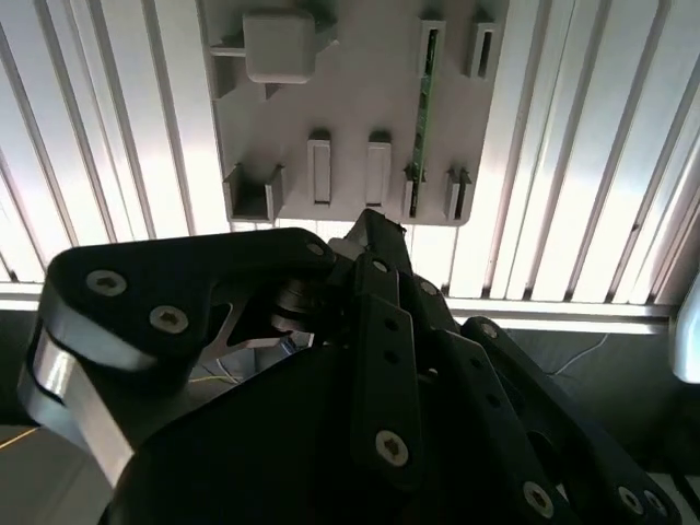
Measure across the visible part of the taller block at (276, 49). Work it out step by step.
Physical size ≈ 3.0 cm
Opposite edges: (244, 49), (314, 49)
Size in pixels = 314 - 244 = 70 px
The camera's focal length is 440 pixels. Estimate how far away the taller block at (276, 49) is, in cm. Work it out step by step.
Distance = focal length × physical size / size in pixels = 440 × 3.0 / 70 = 18.9 cm
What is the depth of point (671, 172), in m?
0.347
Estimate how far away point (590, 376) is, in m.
1.565
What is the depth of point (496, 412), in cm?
8.3
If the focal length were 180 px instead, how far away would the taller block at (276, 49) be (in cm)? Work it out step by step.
Distance = focal length × physical size / size in pixels = 180 × 3.0 / 70 = 7.7 cm
